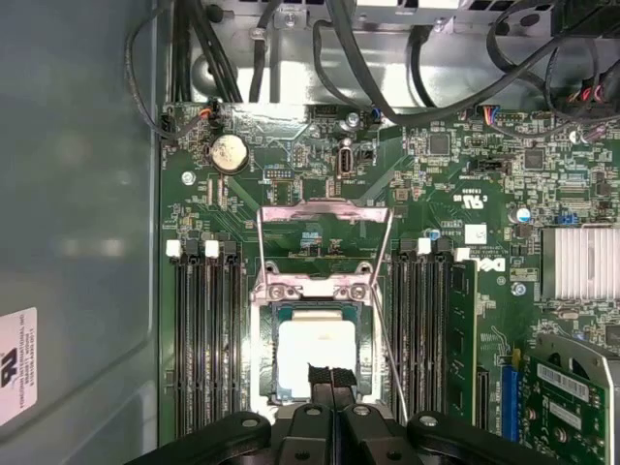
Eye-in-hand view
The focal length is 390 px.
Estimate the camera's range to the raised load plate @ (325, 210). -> 6.8 inches
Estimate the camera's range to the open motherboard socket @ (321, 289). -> 8.7 inches
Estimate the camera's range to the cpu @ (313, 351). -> 8.6 inches
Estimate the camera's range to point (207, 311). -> 8.7 inches
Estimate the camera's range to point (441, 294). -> 8.9 inches
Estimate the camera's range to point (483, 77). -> 9.6 inches
